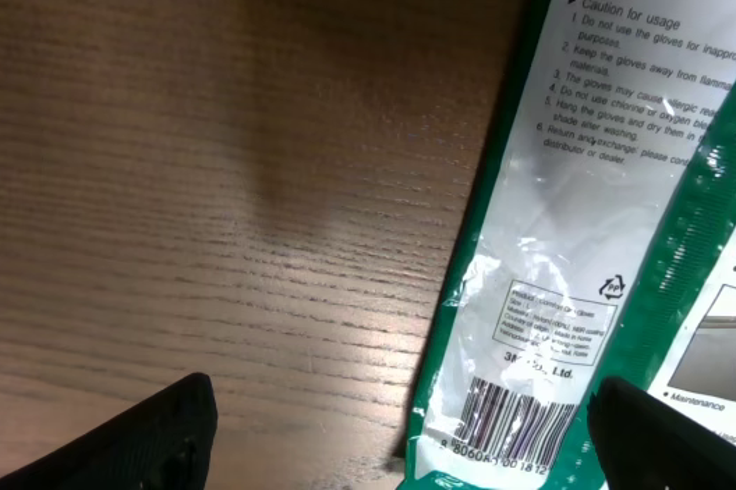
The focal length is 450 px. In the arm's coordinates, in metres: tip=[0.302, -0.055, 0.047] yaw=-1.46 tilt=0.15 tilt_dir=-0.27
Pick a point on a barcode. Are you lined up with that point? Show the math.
Barcode: pixel (513, 428)
Going straight down, the gripper lands at: (388, 287)
Error right in the picture ≈ 0.043 m
Error up in the picture ≈ -0.049 m
Picture right, in the arm's axes = (cos(yaw), sin(yaw)) = (cos(-1.46), sin(-1.46)) = (0.111, -0.994)
Picture up, in the arm's axes = (-sin(yaw), cos(yaw)) = (0.994, 0.111)
Move = error right · picture right + error up · picture up = 0.043 · (0.111, -0.994) + (-0.049) · (0.994, 0.111) = (-0.044, -0.048) m
New position = tip + move = (0.302, -0.055) + (-0.044, -0.048) = (0.258, -0.103) m
Length of the move = √((-0.044)² + (-0.048)²) = 0.065 m
Lined up (within 0.02 m)? 0.065 ≥ 0.02, so no
